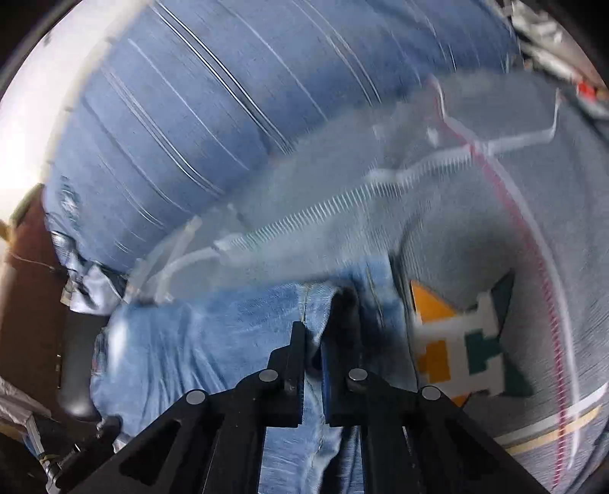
depth of the point at (400, 192): 6.4 inches
pixel of the cushion: (190, 114)
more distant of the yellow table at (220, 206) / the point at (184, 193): can't see any yellow table
greater camera distance (the point at (374, 149), the point at (361, 419)): the point at (374, 149)
